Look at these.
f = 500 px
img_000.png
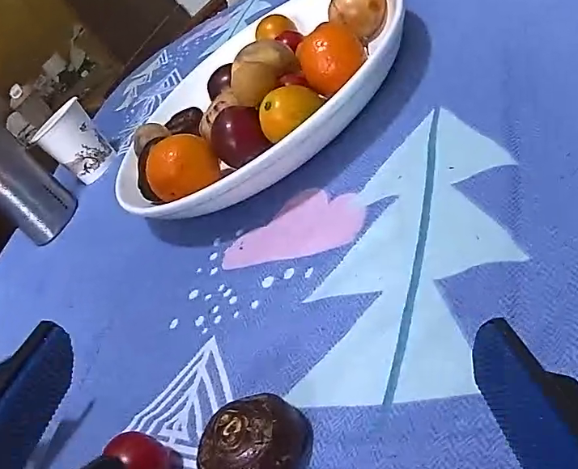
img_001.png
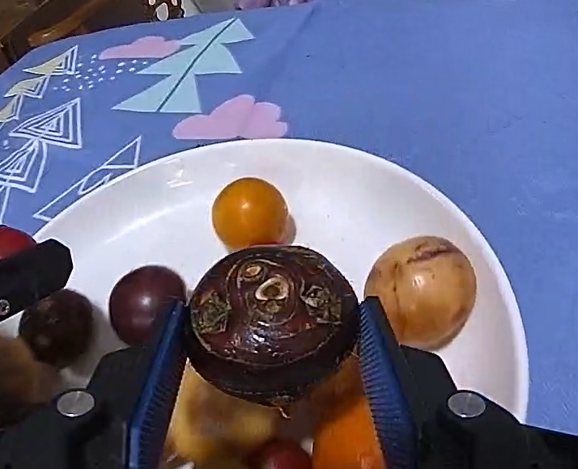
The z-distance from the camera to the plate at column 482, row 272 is 189 millimetres.
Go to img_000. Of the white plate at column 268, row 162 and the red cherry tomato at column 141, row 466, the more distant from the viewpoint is the white plate.
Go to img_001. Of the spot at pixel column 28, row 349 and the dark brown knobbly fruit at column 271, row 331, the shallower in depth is the dark brown knobbly fruit at column 271, row 331.
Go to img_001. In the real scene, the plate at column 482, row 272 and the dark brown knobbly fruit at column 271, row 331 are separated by 113 millimetres, point to point.
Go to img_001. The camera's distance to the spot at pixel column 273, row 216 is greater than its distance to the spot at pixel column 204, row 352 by 121 millimetres.
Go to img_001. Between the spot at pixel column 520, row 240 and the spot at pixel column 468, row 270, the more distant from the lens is the spot at pixel column 520, row 240.
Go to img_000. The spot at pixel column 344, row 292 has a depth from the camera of 217 millimetres.
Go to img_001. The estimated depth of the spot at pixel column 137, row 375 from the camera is 89 millimetres.
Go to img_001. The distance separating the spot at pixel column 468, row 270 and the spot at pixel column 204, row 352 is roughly 113 millimetres.
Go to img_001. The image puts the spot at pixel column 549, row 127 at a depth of 279 millimetres.
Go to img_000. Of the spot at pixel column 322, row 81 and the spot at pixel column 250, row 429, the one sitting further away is the spot at pixel column 322, row 81.
